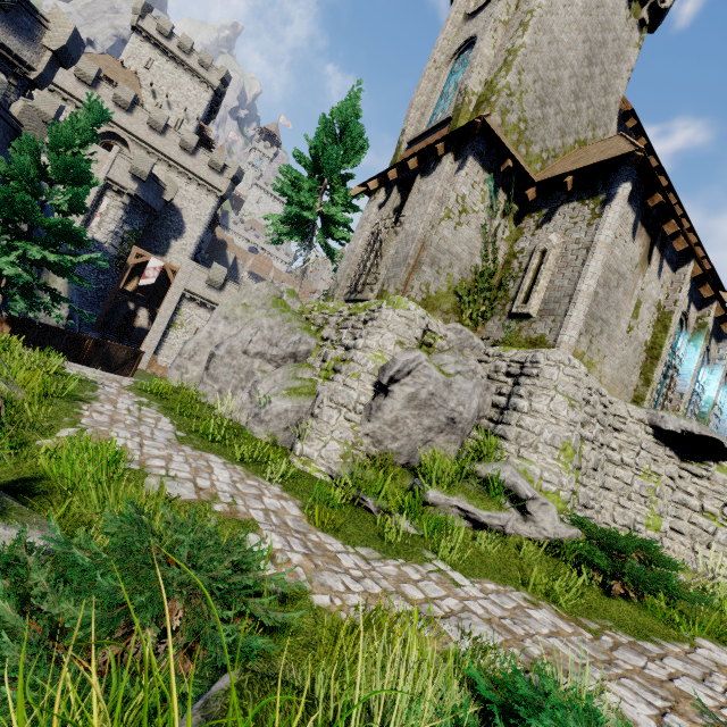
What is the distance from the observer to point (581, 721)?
256 cm

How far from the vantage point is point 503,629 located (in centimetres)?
404

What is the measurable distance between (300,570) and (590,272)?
33.2 feet

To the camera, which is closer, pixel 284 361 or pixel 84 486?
pixel 84 486

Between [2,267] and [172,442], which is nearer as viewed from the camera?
[172,442]

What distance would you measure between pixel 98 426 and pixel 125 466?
5.69 feet

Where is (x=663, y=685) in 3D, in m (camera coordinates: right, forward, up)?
(3.23, 3.91, -3.46)

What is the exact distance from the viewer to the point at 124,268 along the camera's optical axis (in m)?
31.9

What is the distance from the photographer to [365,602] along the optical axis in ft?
12.7

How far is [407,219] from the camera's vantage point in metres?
12.6

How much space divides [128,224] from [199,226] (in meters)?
7.24

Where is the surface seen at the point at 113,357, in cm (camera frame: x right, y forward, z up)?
(-1205, 1748, 30)

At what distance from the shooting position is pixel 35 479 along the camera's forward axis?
168 inches

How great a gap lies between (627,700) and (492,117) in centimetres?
1365

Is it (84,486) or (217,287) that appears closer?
(84,486)

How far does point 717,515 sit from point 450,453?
28.1ft

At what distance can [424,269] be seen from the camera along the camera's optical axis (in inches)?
424

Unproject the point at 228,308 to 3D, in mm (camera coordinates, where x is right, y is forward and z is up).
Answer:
(-6110, 16500, 2501)

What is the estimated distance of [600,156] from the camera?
1095 centimetres

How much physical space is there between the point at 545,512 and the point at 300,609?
5.08 metres

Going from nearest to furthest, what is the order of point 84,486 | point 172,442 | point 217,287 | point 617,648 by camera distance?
point 84,486, point 617,648, point 172,442, point 217,287

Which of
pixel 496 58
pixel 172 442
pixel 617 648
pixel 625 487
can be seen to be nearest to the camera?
pixel 617 648

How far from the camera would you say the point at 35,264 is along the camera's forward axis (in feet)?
49.1
